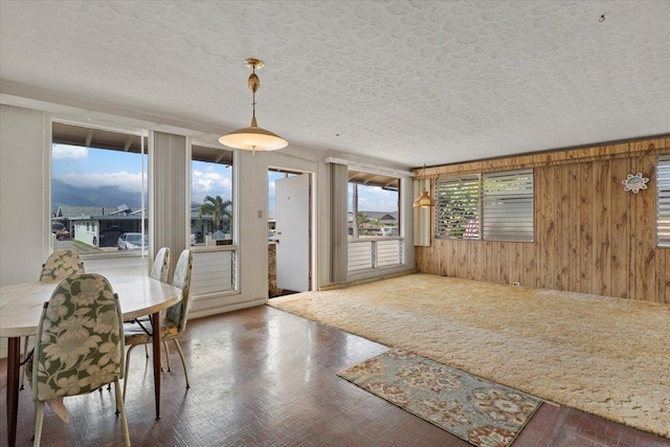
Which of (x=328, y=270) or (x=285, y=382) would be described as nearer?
(x=285, y=382)

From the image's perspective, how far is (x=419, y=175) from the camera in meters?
7.50

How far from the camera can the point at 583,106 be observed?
357 cm

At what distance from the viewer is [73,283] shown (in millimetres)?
1551

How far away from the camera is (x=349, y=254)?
6.59 meters

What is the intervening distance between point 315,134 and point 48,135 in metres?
3.03

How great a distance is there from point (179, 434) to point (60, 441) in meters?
0.66

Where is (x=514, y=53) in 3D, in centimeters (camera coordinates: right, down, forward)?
(135, -128, 248)

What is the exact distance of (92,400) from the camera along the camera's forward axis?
234 cm

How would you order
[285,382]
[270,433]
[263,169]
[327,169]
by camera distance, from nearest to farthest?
[270,433] < [285,382] < [263,169] < [327,169]

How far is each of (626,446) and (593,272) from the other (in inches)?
177

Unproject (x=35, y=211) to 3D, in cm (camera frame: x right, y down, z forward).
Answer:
(-293, -11, 321)

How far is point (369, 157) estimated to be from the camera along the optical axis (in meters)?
6.56

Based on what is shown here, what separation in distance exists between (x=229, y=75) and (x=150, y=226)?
6.85ft

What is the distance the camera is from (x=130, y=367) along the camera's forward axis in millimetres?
2830

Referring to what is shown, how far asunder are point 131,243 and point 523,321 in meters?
4.79

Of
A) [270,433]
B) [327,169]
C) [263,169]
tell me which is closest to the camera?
[270,433]

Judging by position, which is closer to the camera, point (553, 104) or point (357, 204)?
point (553, 104)

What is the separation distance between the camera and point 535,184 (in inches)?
237

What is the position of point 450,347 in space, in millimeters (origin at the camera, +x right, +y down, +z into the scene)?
(1137, 1214, 3230)

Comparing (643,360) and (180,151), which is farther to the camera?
(180,151)

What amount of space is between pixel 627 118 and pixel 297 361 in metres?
4.77

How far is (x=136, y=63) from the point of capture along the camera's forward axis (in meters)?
2.62
